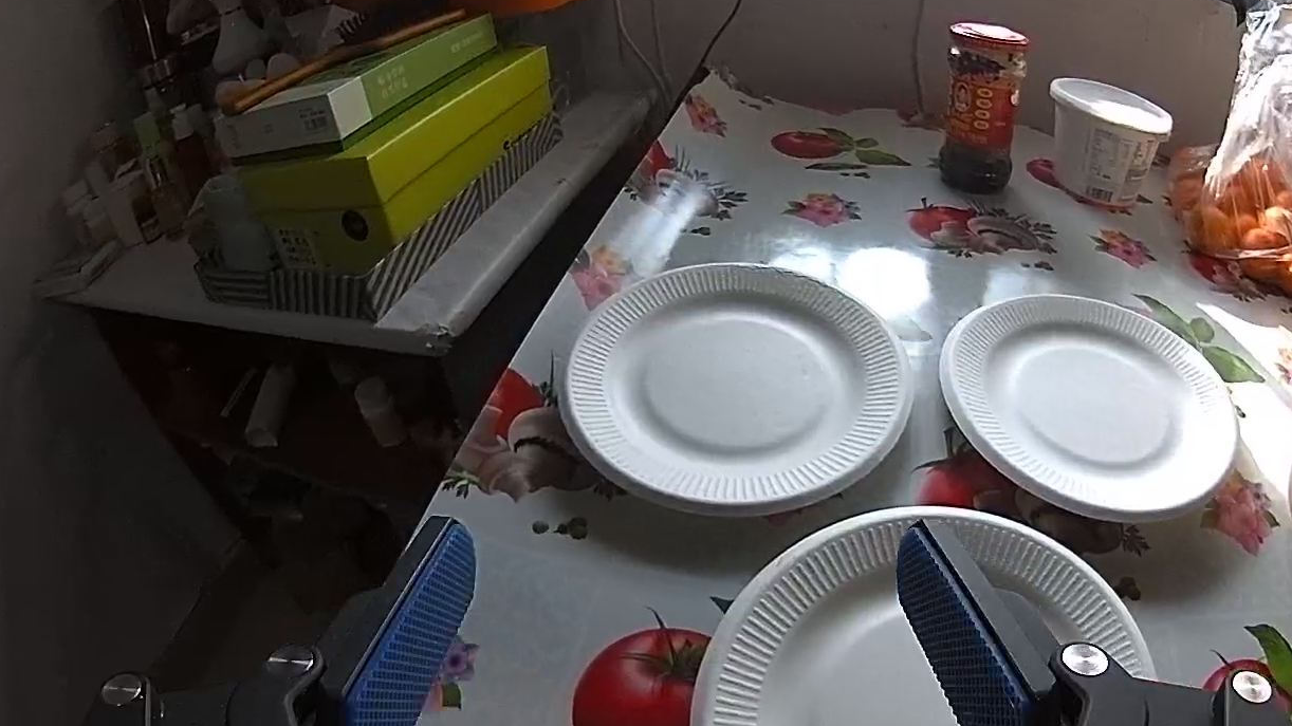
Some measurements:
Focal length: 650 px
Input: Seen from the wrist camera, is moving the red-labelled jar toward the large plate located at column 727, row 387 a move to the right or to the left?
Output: left
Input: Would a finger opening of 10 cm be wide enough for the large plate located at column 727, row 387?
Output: Nope.
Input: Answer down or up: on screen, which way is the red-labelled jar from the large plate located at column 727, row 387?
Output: up
